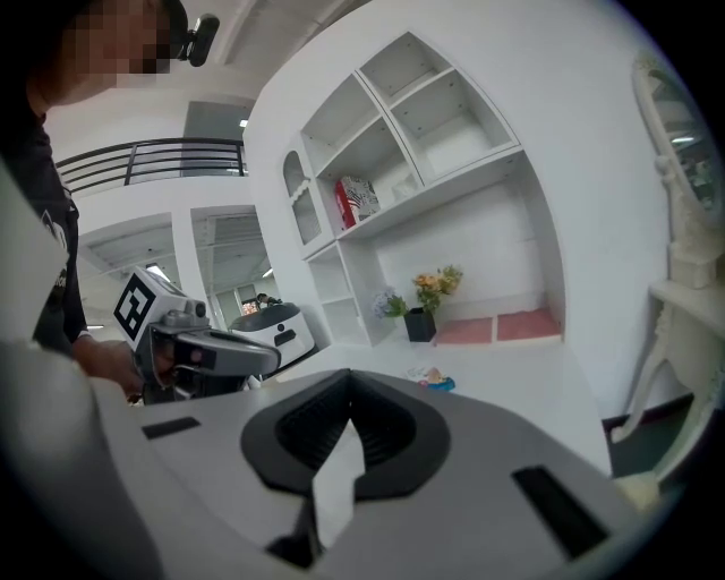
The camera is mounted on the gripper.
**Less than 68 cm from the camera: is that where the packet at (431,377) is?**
Yep.

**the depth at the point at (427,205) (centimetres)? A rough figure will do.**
The point at (427,205) sits about 58 cm away.

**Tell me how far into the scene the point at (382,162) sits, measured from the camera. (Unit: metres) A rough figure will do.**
The depth is 0.71 m.

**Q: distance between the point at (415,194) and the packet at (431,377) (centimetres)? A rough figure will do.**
Approximately 52 cm.

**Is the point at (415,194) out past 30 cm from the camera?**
Yep.

